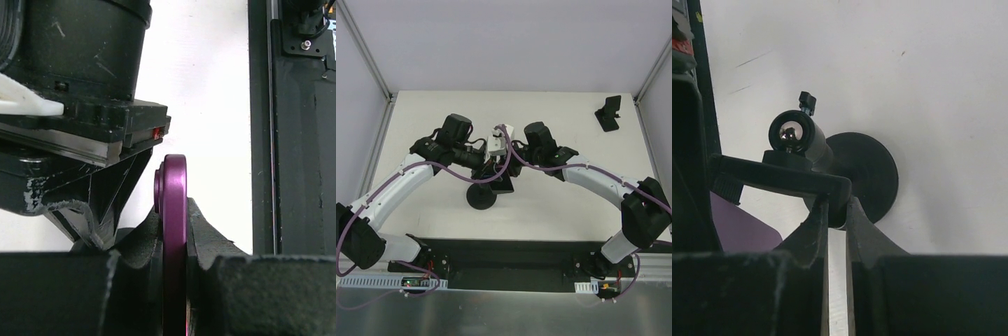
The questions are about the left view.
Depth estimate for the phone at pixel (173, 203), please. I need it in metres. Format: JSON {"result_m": 0.093}
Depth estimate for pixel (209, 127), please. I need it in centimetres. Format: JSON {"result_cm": 38.3}
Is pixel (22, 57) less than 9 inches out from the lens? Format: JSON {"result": true}
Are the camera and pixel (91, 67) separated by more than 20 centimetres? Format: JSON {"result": false}
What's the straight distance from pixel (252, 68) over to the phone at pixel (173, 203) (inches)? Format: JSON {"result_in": 14.8}
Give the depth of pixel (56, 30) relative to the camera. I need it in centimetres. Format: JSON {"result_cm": 9.4}
